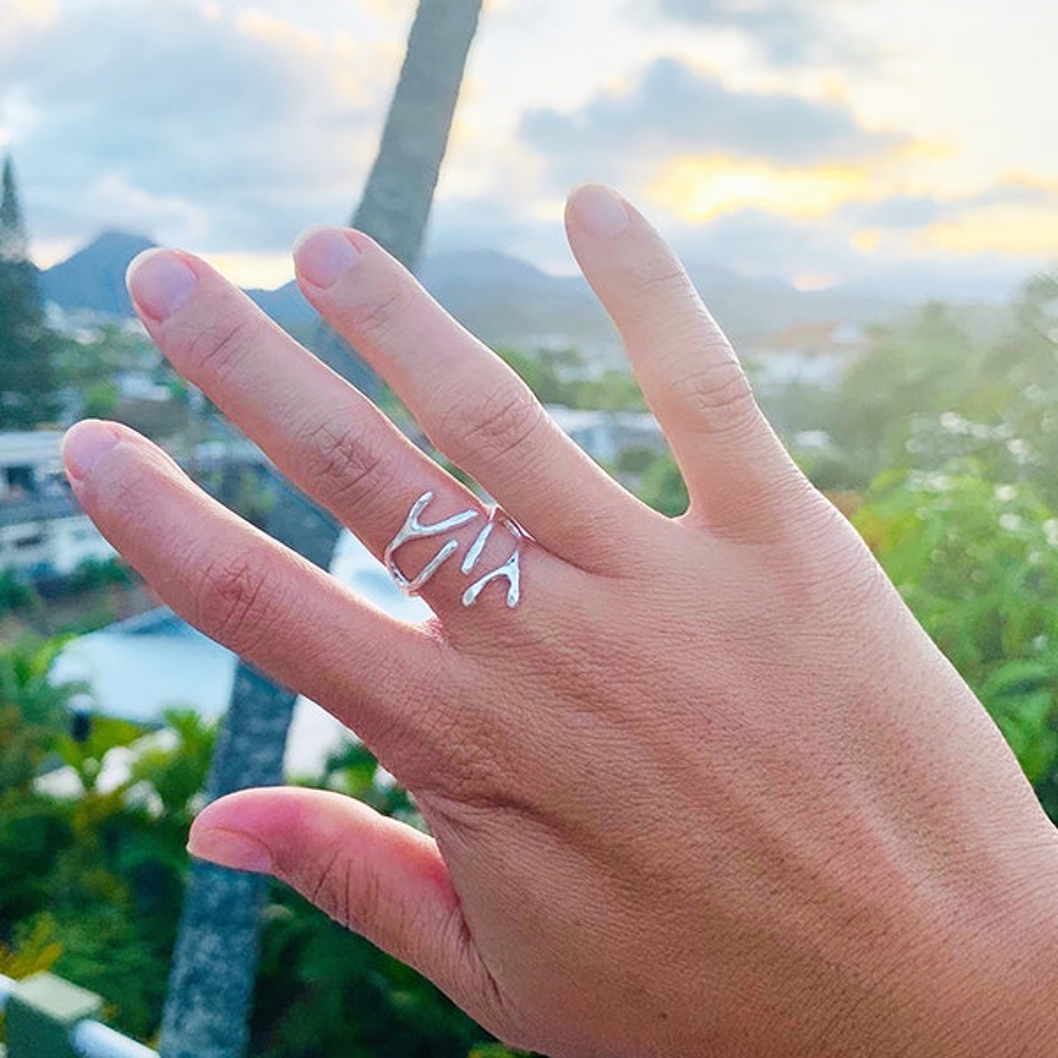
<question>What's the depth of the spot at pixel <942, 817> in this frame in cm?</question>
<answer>28.0cm.</answer>
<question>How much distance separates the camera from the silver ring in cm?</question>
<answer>27.4cm.</answer>
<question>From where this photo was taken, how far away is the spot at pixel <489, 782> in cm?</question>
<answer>27.7cm.</answer>
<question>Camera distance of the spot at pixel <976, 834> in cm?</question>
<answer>28.1cm.</answer>
